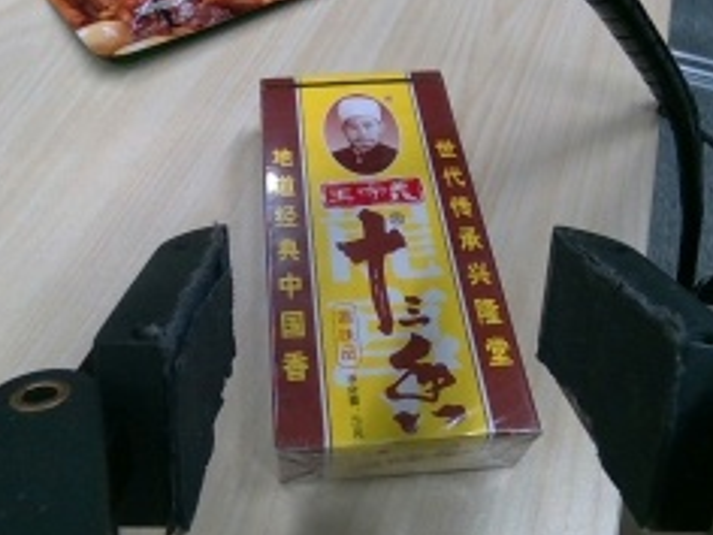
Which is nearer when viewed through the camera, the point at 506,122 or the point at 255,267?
the point at 255,267

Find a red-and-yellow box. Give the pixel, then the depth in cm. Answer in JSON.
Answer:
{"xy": [388, 276], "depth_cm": 16.4}

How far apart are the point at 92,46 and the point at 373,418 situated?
0.176 m

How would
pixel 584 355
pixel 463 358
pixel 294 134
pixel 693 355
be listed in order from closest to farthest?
pixel 693 355
pixel 584 355
pixel 463 358
pixel 294 134

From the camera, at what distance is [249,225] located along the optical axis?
202 mm

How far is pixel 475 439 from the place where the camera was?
14.5cm

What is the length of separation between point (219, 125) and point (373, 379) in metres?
0.118

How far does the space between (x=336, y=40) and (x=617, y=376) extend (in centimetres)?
20.0

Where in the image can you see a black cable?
[611,28]

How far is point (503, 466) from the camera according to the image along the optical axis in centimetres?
16.2

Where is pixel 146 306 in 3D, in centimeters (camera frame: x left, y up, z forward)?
(2.5, -0.5, 7.8)

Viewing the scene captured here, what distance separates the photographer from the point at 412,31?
25.8 cm

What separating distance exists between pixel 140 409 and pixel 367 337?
8.8cm

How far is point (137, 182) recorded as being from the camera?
20.9cm

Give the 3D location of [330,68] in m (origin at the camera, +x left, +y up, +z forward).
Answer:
(0.010, 0.075, 0.243)

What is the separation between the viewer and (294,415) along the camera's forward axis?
144 millimetres

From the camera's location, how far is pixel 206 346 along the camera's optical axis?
85mm

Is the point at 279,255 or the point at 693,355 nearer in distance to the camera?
the point at 693,355

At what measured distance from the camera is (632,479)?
0.266 feet
